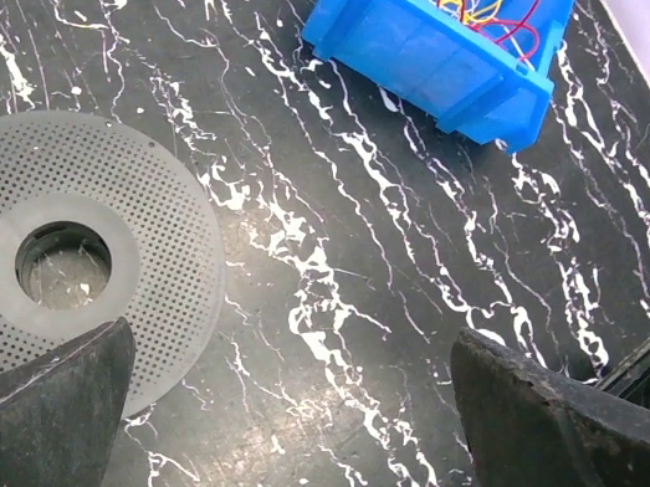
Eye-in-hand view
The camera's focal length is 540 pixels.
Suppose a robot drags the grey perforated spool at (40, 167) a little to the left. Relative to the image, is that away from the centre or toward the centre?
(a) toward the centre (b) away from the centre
b
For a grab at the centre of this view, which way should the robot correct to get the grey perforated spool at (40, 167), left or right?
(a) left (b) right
a
